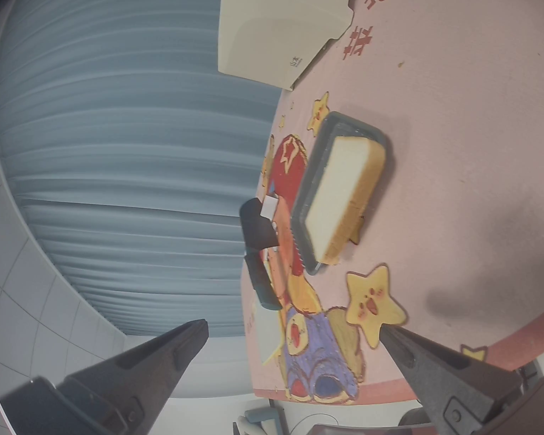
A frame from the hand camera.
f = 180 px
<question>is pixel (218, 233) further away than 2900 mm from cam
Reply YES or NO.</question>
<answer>NO</answer>
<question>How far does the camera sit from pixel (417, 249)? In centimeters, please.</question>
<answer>8.5</answer>
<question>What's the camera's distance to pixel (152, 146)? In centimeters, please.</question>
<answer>84.5</answer>
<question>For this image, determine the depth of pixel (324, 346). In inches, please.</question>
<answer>6.4</answer>
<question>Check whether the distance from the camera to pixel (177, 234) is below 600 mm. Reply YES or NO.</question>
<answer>NO</answer>
